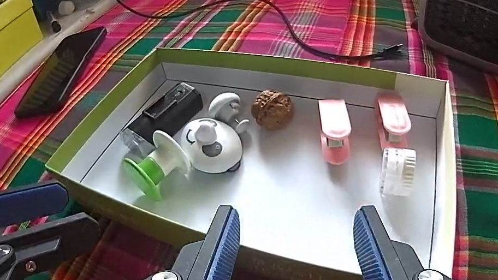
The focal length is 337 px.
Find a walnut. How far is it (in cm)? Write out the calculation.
Pixel: (272, 107)
Endpoints: (254, 100), (291, 119)
Apparent size = √((291 - 254)² + (119 - 100)²) = 42 px
Physical size ≈ 2.8 cm
Depth = focal length × physical size / apparent size = 337 × 2.8 / 42 = 22.5 cm
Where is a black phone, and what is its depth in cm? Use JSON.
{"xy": [63, 69], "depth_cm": 32.1}
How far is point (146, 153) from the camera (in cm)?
21.8
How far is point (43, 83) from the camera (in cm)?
30.7
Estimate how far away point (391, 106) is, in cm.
21.6
